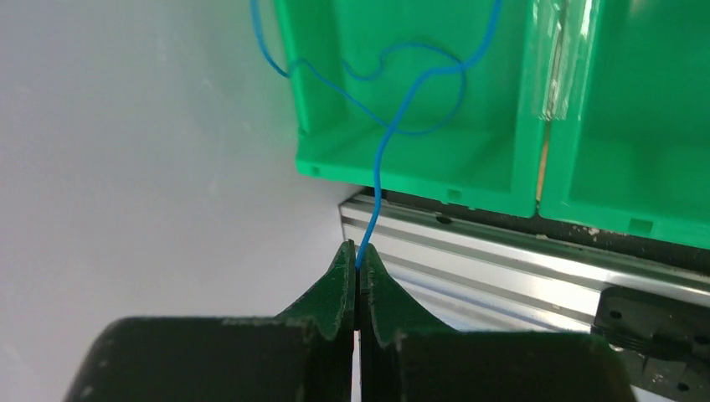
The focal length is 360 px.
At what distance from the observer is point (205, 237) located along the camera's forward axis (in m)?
0.23

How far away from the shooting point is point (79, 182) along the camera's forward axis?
0.561 ft

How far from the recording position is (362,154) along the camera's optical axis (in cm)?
21.7

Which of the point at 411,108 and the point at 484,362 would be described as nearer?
the point at 484,362

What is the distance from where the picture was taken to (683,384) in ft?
0.74

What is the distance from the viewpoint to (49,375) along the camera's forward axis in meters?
0.18

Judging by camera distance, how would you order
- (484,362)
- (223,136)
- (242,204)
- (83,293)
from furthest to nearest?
(242,204) > (223,136) > (83,293) > (484,362)

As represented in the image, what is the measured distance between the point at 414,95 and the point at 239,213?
0.14 metres

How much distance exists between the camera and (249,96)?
0.24 meters

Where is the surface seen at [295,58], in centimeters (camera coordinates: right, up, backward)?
(-4.3, 9.5, -23.4)

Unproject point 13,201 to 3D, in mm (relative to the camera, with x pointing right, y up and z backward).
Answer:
(-149, 1, -153)

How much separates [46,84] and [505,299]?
302 mm

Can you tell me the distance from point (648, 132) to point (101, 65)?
267mm

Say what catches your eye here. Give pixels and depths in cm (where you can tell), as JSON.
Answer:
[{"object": "thin blue cable", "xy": [377, 167]}, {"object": "green bin", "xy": [527, 100], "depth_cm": 13.2}]

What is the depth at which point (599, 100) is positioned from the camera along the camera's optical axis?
0.605 ft

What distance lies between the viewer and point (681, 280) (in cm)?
20.7

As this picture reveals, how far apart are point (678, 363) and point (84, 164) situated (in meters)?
0.35
